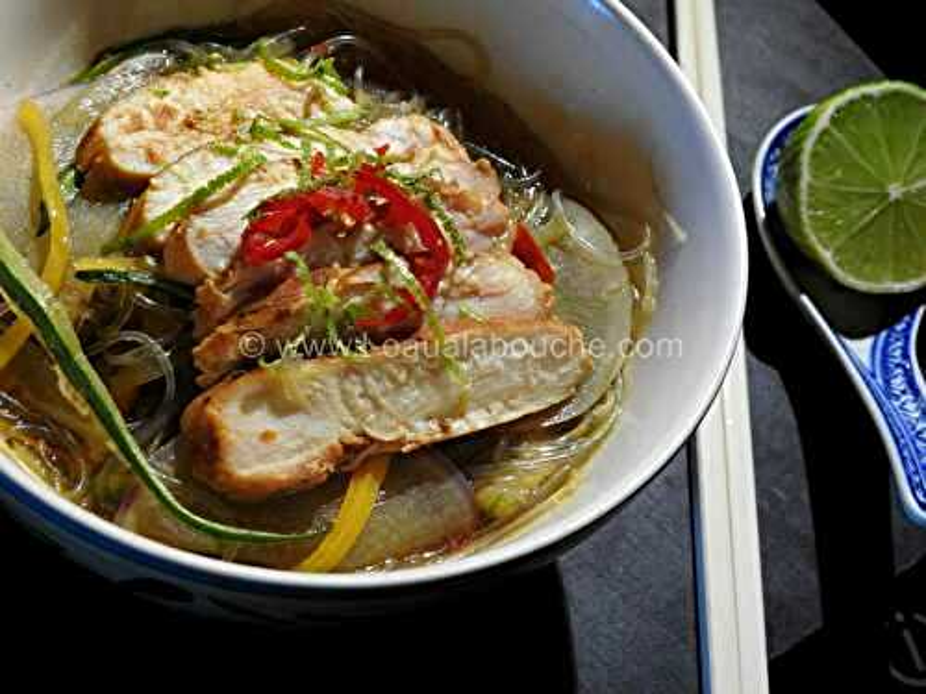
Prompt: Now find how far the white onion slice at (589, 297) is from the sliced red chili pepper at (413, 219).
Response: 5.6 cm

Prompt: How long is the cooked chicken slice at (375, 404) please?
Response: 8.7 cm

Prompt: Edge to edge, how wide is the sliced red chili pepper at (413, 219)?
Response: 0.8 cm

